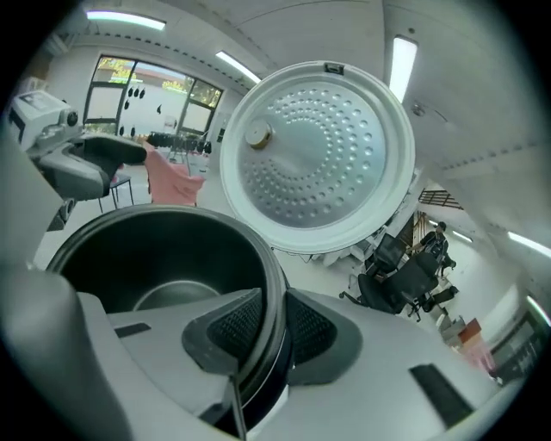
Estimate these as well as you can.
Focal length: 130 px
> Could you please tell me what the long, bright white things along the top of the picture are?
Ceiling lights
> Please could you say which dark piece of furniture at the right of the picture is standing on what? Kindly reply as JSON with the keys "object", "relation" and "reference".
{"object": "black chair", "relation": "on", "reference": "floor"}
> what depth is the spot at pixel (168, 139) at
(Unit: inches) Return JSON.
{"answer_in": 69.3}
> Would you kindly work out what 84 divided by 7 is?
12
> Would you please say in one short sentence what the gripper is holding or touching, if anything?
The gripper's fingers are at the rim of a dark, round pot.
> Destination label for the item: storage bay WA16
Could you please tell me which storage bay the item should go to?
Storage bay WA16
